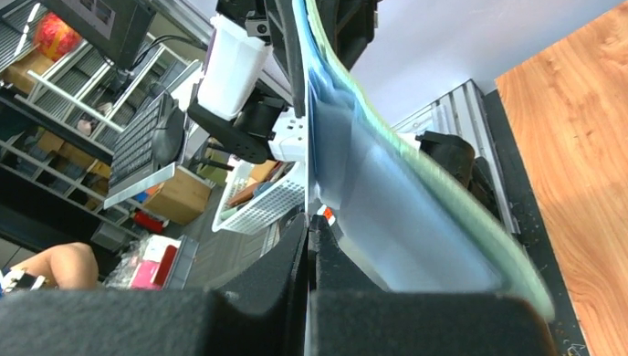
Is the spot at pixel (278, 191) farther from the camera than the spot at pixel (109, 275)? no
Tell me the distance from the camera to the spot at pixel (200, 238). Measure in centimeters. From the lens, the spot at pixel (200, 238) is about 378.7 cm away.
Estimate the distance from the camera to the spot at pixel (49, 201). Measure in centimeters. The camera depth at the spot at pixel (49, 201) is 425.5 cm.
Compare the depth of the spot at pixel (269, 269) and the spot at pixel (421, 113). Which is farther? Of the spot at pixel (269, 269) and the spot at pixel (421, 113), the camera is farther from the spot at pixel (421, 113).
What's the distance from my viewpoint to the spot at pixel (569, 78)? Measure in centimeters. From the viewpoint of this photo, the spot at pixel (569, 78) is 56.1 cm away.
